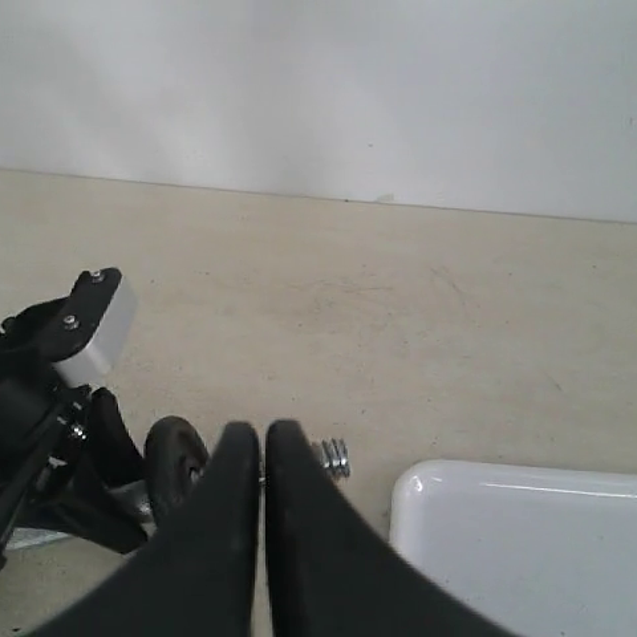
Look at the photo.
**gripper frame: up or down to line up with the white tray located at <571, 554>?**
Down.

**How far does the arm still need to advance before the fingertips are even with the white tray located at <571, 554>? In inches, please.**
About 7.7 in.

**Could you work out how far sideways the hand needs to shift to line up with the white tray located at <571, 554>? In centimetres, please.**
Right 17.6 cm.

